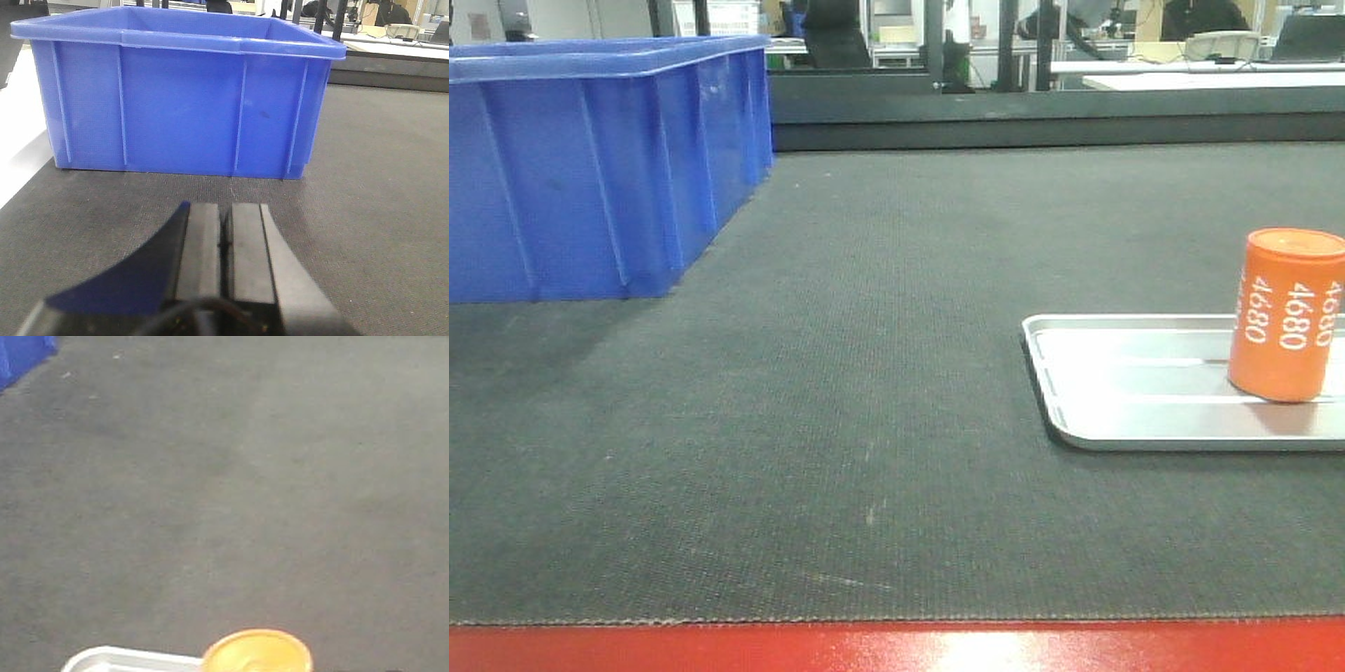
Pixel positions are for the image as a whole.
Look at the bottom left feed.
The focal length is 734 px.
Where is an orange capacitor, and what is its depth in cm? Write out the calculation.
Position in the image: (257, 654)
Edge pixels: (200, 670), (312, 656)
Size in the image = √((312 − 200)² + (670 − 656)²) = 113 px
Actual size ≈ 4.6 cm
Distance = focal length × actual size / size in the image = 734 × 4.6 / 113 = 29.9 cm
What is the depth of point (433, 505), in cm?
56.6
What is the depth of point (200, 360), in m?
0.844
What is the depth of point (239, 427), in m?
0.692
